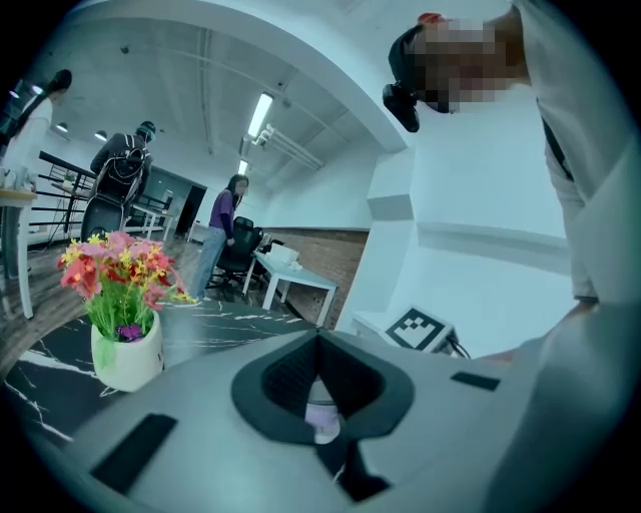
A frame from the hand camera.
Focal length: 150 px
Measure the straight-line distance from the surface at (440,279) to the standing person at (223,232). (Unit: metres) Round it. 1.99 metres
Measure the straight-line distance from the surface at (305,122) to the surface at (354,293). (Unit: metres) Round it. 2.86 metres
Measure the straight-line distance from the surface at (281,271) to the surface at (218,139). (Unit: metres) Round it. 4.83 metres
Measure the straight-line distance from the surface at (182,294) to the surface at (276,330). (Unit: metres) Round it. 0.32 metres
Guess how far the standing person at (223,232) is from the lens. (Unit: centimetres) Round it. 143 centimetres
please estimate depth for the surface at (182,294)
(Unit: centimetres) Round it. 15 centimetres
